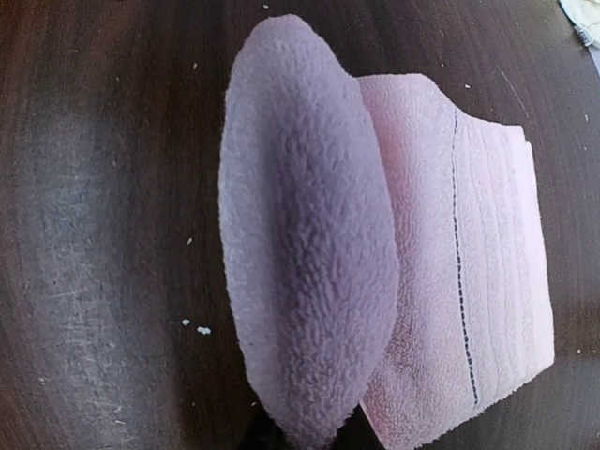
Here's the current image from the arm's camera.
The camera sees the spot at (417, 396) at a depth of 12.6 cm.
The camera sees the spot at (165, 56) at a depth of 10.9 cm.
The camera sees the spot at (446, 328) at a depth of 13.6 cm.
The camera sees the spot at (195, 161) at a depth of 11.0 cm.
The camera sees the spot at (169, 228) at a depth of 10.4 cm.
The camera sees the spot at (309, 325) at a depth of 6.1 cm.
